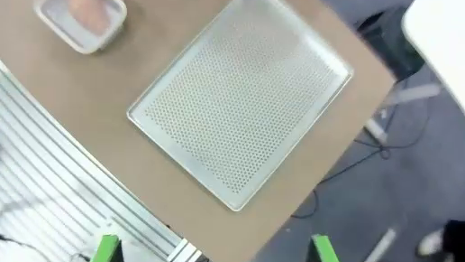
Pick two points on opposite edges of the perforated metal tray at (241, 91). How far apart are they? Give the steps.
Actual span: about 30.6 cm
Edge pixels: (189, 45), (297, 143)
Span in pixels = sqrt((297 - 189)^2 + (143 - 45)^2) = 146 px
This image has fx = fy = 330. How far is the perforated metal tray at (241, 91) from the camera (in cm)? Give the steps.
Depth = focal length * actual span / span in pixels = 330 * 30.6 / 146 = 69.2 cm
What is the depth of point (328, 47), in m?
0.67
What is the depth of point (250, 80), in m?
0.67
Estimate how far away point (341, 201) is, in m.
1.60
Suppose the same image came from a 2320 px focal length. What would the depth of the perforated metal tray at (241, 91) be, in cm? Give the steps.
Depth = focal length * actual span / span in pixels = 2320 * 30.6 / 146 = 486.2 cm
